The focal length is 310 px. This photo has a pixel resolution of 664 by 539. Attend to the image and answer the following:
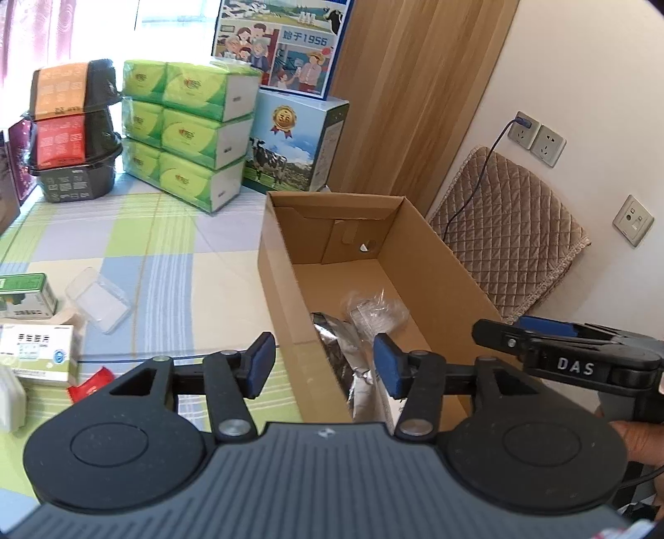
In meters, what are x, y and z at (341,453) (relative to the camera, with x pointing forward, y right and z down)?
(0.053, 0.003, 0.037)

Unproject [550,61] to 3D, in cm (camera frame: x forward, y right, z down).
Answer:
(51.7, 58.8, -53.1)

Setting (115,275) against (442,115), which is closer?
(115,275)

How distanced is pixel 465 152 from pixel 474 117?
11.7 centimetres

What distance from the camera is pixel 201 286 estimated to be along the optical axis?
401mm

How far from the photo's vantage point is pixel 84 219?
0.420 m

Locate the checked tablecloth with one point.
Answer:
[174,249]

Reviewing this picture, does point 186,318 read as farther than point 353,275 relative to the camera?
No

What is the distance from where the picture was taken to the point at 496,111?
28.39 inches

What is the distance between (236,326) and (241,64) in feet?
1.254

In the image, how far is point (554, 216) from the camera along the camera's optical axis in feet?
1.866

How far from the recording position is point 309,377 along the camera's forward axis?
26.4cm

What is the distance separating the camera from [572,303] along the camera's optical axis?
22.91 inches

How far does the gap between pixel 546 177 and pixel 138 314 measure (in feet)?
2.939

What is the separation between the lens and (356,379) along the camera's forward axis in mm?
287

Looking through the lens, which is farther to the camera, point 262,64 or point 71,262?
point 262,64

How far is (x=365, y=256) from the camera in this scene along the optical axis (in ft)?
1.709

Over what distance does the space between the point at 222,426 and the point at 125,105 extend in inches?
24.42
